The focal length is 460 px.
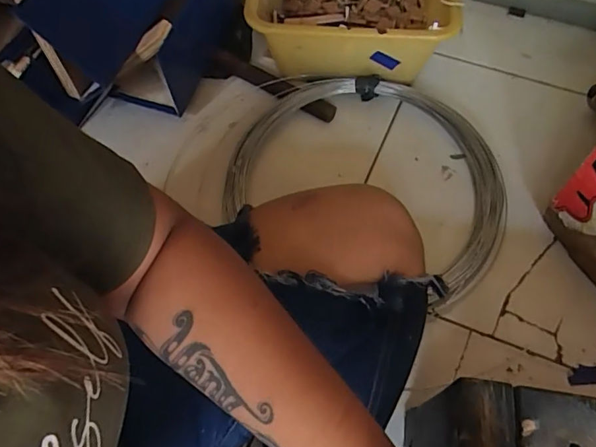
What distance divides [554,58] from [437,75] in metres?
0.19

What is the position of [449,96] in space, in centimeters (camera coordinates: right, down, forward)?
(22.4, -18.7, 68.2)

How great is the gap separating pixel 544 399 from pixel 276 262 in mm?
208

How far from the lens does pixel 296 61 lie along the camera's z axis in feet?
2.19

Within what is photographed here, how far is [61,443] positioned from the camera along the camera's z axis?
0.565 ft

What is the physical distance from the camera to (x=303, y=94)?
0.65m

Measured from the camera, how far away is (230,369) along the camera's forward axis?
10.35 inches

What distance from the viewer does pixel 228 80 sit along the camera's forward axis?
0.69 metres

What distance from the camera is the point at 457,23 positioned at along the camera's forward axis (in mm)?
577

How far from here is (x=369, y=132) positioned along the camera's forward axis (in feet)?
2.16

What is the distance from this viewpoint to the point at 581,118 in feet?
2.11

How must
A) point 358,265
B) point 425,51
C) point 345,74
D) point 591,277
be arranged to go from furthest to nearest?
point 345,74 > point 425,51 > point 591,277 > point 358,265

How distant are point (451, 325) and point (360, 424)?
299mm

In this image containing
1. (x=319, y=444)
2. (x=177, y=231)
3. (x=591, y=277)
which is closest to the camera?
(x=319, y=444)

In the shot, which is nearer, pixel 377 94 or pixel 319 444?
pixel 319 444

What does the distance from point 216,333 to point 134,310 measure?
0.06 m

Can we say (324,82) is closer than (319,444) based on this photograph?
No

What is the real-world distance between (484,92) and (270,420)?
59.6 centimetres

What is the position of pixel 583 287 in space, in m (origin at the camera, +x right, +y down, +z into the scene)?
(0.334, 0.075, 0.534)

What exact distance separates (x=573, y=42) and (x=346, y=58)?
1.220ft

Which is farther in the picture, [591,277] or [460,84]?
[460,84]

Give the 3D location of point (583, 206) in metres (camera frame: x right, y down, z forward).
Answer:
(0.303, -0.018, 0.486)

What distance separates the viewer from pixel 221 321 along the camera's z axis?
26.9cm
